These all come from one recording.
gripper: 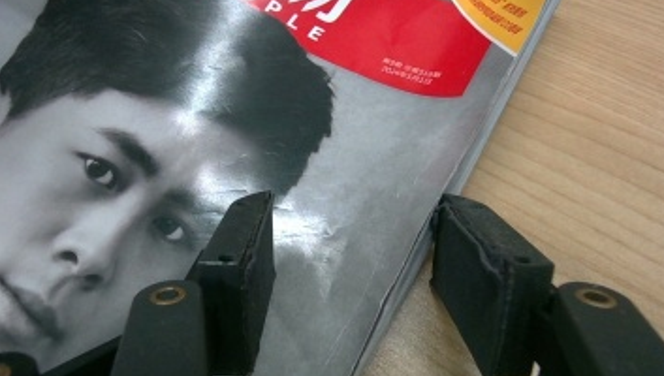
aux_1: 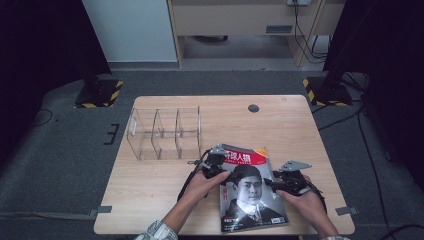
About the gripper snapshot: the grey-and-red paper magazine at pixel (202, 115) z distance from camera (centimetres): 12.1
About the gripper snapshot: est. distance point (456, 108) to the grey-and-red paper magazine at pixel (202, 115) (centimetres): 7.4
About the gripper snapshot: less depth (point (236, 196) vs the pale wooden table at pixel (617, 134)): point (236, 196)
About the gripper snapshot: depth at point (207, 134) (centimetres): 11.6
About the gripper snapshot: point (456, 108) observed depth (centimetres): 11.7
